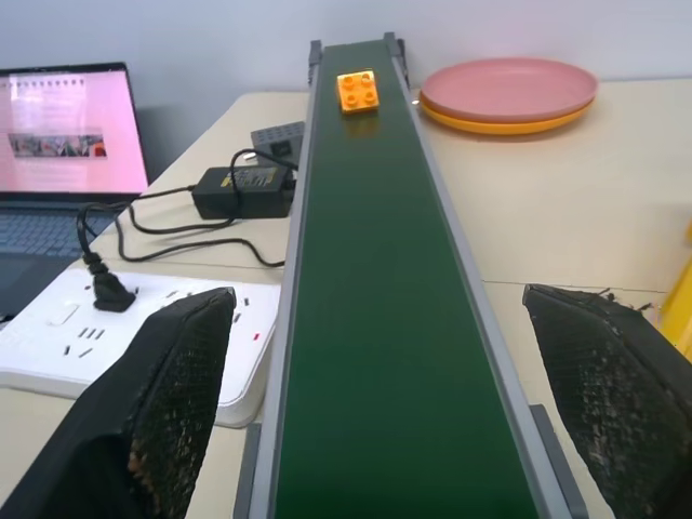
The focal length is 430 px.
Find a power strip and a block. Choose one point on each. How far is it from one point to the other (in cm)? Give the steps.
Power strip: at (66, 334), depth ≈ 27.7 cm
Block: at (357, 89), depth ≈ 38.8 cm
Gap across the image ≈ 28.2 cm
Depth gap = 38.8 − 27.7 = 11.1 cm
Straight-line distance = √(gap across the image² + depth gap²) = √(28.2² + 11.1²) = 30.3 cm
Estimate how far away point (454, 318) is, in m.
0.186
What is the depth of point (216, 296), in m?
0.092
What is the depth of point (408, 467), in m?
0.139
